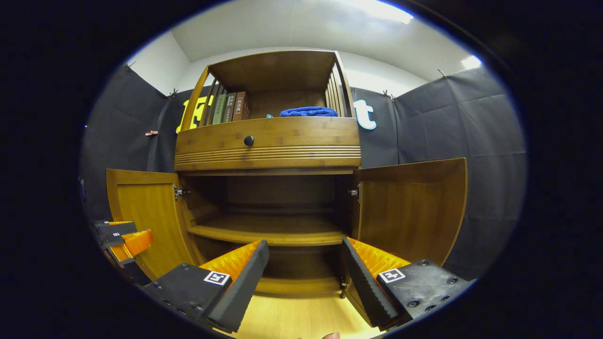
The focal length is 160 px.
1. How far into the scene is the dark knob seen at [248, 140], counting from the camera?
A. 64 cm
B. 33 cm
B
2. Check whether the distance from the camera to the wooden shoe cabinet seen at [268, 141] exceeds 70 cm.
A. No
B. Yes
A
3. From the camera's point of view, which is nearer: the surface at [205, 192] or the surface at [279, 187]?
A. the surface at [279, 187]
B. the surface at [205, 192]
B
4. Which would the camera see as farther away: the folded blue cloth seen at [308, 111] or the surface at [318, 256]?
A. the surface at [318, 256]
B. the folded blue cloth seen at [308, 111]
A
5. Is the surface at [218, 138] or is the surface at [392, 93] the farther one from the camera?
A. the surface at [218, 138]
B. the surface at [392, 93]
B
